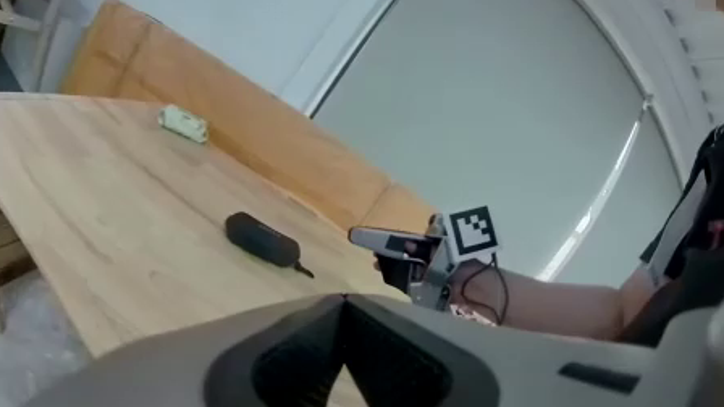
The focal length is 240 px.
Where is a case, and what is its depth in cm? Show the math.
Pixel: (260, 236)
Edges: (225, 220), (299, 262)
Span in pixels = √((299 - 225)² + (262 - 220)²) = 85 px
Real span ≈ 17.0 cm
Depth = focal length × real span / span in pixels = 240 × 17.0 / 85 = 48.0 cm
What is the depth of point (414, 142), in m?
1.06
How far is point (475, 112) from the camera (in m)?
1.03
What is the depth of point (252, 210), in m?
0.61
